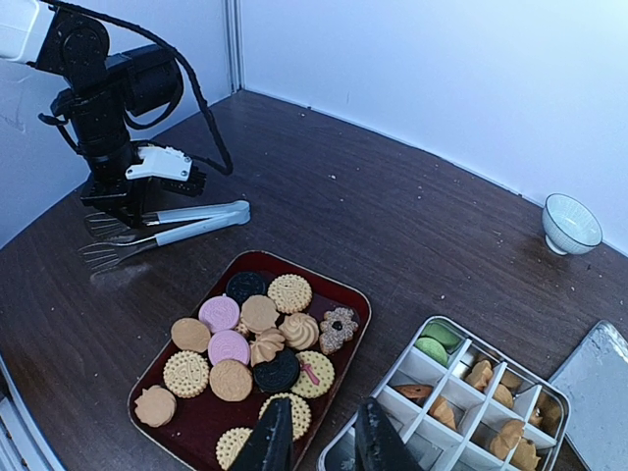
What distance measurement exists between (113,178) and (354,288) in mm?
298

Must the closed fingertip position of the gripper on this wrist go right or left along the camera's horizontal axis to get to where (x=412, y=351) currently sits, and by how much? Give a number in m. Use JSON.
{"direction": "right", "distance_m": 0.082}

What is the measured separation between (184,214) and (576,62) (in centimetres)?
62.0

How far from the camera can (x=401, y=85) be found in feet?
1.853

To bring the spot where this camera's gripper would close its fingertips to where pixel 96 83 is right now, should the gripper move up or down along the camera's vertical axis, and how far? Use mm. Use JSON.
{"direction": "up", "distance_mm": 191}

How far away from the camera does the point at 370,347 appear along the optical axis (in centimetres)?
33.1

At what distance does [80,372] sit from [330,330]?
0.282 meters

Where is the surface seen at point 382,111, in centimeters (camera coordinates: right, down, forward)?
(12.5, -24.0, 62.1)

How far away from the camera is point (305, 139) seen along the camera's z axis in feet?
1.948

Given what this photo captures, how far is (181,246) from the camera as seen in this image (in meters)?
0.408

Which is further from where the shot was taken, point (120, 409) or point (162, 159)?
point (162, 159)

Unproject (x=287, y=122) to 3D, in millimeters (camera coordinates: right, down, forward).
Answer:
(-64, -221, 638)

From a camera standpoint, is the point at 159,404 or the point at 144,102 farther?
the point at 144,102

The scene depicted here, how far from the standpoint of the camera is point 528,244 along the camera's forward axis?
1.457 ft

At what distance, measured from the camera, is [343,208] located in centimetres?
47.2

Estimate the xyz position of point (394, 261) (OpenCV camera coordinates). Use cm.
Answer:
(9.5, 3.6, 41.1)

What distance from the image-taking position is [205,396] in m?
0.278

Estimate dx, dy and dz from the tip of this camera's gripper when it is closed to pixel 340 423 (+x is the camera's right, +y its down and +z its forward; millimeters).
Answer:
(19, 123, 183)

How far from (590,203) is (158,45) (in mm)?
701

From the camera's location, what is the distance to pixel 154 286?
36.4cm

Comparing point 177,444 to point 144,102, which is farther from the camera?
point 144,102

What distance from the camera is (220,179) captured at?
0.505 m

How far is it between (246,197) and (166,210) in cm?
12.2

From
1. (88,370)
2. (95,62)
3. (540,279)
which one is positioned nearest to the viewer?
(95,62)

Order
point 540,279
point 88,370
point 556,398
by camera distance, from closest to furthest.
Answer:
point 556,398
point 88,370
point 540,279

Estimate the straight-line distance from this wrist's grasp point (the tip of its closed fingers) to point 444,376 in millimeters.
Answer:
212

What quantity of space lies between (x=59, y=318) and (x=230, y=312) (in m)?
0.233
